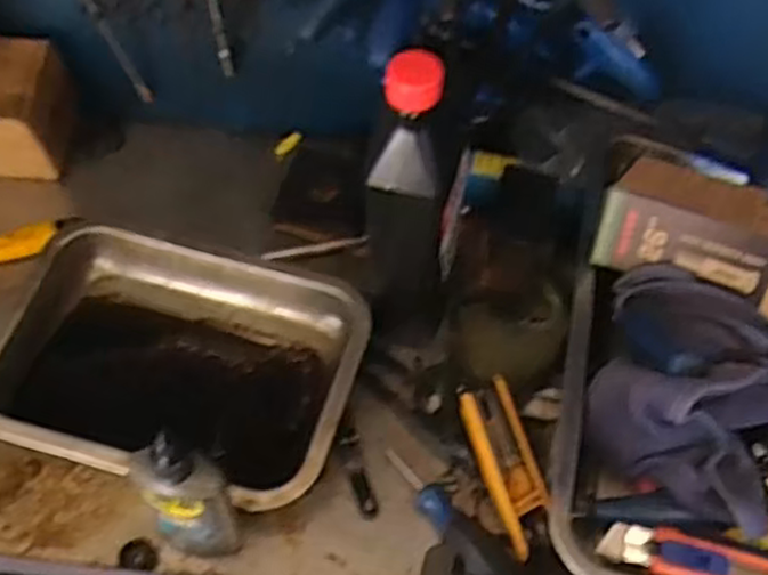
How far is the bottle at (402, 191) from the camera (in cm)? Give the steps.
Edge pixels: (406, 48), (406, 323)
Physical size parallel to the image plane ≈ 18.4 cm
Size in the image = 323 - 48 = 275 px
Focal length ≈ 850 px
Distance = focal length · physical size / size in the image = 850 · 18.4 / 275 = 56.9 cm
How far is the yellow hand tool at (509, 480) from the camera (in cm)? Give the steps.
Edge pixels: (463, 386), (527, 558)
Physical size parallel to the image plane ≈ 12.7 cm
Size in the image = √((527 - 463)² + (558 - 386)²) = 184 px
Distance = focal length · physical size / size in the image = 850 · 12.7 / 184 = 58.7 cm
